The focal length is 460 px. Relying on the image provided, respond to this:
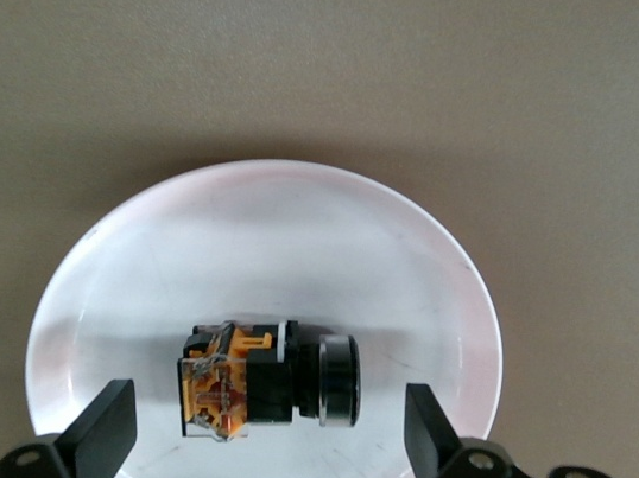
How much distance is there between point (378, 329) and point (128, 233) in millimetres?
107

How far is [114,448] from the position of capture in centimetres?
13.4

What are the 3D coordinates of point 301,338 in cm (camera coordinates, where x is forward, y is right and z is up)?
(19.4, -0.8, -4.2)

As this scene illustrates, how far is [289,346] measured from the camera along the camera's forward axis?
0.17 m

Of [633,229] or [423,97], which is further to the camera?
[633,229]

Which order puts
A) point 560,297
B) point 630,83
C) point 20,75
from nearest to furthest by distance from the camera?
point 20,75, point 630,83, point 560,297

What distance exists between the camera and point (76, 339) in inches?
7.02

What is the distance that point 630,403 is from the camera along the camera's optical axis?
22.3cm

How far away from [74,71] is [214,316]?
0.346ft

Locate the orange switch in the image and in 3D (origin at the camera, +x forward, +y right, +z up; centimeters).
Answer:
[266, 377], at (16.7, -1.9, -5.0)

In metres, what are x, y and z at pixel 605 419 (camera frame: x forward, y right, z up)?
(0.224, 0.136, -0.086)

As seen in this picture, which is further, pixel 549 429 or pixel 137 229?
pixel 549 429

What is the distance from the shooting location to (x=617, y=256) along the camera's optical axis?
7.91 inches

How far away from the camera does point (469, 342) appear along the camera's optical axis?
19.3 cm

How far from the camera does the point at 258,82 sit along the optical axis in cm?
16.6

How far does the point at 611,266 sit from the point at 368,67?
0.14 m

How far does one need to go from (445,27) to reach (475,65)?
0.059 feet

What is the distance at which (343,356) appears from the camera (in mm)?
176

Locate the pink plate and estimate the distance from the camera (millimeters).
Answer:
[159, 248], 176 millimeters
